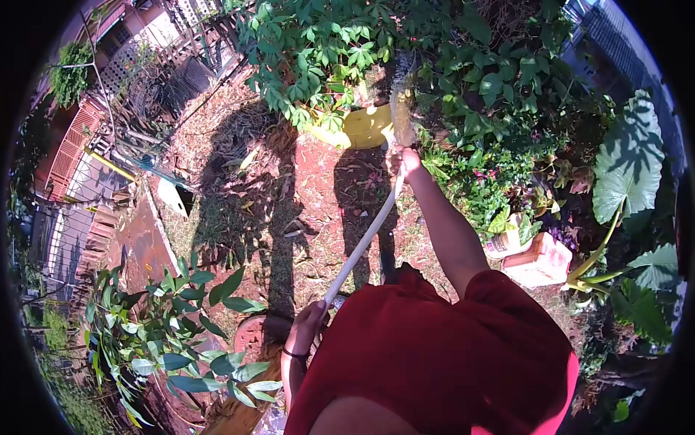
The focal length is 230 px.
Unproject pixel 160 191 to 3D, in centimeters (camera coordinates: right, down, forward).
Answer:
(-164.4, -24.1, 145.2)

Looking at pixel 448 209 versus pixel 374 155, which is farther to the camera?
pixel 374 155

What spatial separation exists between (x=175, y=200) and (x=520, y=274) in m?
2.858

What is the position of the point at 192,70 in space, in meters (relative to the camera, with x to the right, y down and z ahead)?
(-1.551, -1.475, 1.471)

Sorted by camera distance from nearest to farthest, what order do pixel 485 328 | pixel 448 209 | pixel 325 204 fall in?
pixel 485 328, pixel 448 209, pixel 325 204

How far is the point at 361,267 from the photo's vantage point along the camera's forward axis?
151.7 cm

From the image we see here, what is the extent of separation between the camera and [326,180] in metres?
1.657

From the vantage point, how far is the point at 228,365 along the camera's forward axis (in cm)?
56.9

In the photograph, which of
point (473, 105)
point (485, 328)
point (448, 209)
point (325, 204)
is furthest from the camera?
point (325, 204)

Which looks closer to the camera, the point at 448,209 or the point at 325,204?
the point at 448,209

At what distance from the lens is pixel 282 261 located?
1.545m

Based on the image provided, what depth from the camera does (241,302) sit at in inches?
29.34

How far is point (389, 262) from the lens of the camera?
145.6 cm

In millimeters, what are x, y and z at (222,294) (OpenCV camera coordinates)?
(-487, 295, 739)

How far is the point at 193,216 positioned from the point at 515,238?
99.11 inches

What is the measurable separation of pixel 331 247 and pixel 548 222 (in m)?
1.707

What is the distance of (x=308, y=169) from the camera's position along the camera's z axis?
5.600 feet

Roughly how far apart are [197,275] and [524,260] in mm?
1867

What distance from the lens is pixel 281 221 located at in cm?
161.7

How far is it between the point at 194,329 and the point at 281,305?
2.903 ft

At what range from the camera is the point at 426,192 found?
0.485 metres

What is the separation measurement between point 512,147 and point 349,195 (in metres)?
1.142

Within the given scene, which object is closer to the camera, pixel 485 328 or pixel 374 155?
pixel 485 328
